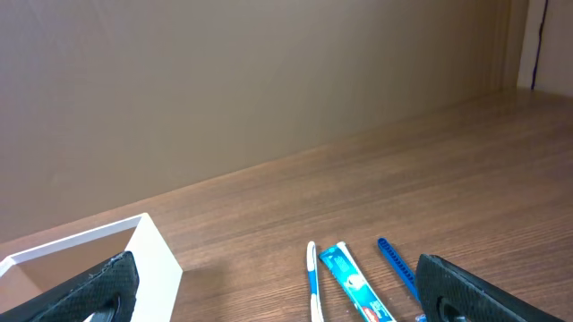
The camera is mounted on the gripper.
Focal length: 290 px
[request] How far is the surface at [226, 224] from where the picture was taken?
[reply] 459 millimetres
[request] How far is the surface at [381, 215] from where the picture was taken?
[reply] 375 millimetres
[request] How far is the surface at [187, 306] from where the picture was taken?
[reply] 333 millimetres
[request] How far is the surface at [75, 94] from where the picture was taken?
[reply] 539 millimetres
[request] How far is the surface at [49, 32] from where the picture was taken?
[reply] 493 millimetres
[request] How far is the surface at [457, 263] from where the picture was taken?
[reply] 282 millimetres
